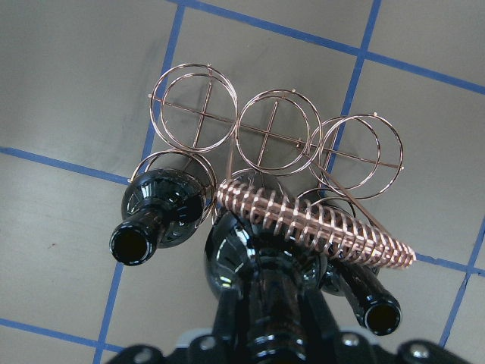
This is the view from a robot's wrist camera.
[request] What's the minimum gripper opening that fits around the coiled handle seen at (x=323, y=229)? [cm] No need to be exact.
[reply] 2 cm
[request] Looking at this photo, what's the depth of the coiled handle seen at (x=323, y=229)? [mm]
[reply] 152 mm
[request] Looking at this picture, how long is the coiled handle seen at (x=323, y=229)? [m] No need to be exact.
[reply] 0.09 m
